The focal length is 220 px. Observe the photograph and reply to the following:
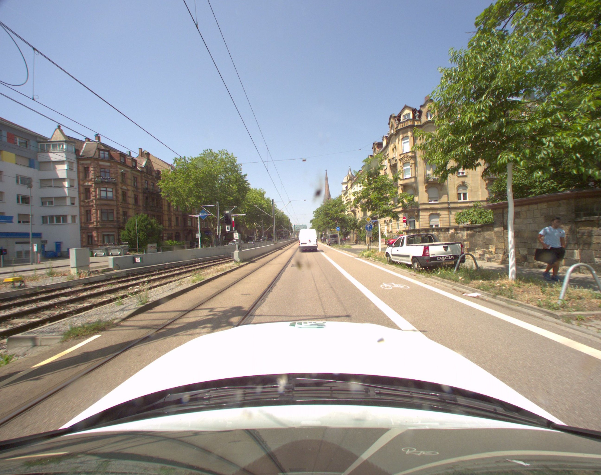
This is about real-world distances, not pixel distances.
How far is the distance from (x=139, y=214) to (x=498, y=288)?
5329 cm

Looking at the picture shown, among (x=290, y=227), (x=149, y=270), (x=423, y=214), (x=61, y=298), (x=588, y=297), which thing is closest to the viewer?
(x=588, y=297)

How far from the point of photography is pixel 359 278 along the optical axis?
26.9 ft

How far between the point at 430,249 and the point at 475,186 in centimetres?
3040

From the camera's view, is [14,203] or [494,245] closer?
[494,245]

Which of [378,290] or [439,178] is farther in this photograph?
[439,178]

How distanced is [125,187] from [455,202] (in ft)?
177

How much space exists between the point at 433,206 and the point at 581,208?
25800 millimetres

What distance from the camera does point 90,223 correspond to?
119 ft

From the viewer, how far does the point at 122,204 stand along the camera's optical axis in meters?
39.6

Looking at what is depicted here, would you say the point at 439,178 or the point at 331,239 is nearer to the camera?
the point at 439,178

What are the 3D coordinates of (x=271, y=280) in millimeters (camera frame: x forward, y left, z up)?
(8128, 1197, -1596)

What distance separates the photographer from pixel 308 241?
23.6m

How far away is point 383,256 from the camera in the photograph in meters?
14.5

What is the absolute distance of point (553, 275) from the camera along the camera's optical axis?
6.36 metres

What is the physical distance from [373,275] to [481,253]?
6.35 metres

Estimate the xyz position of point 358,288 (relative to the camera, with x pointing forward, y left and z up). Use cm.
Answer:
(673, -159, -154)

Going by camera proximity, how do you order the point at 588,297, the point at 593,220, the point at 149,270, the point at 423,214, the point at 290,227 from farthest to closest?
the point at 290,227, the point at 423,214, the point at 149,270, the point at 593,220, the point at 588,297

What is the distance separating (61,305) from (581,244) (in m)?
16.1

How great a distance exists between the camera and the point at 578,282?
19.7 feet

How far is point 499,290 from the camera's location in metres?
5.27

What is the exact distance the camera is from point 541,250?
6417 millimetres

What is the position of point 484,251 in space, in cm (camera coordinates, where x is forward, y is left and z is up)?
(1079, -861, -73)
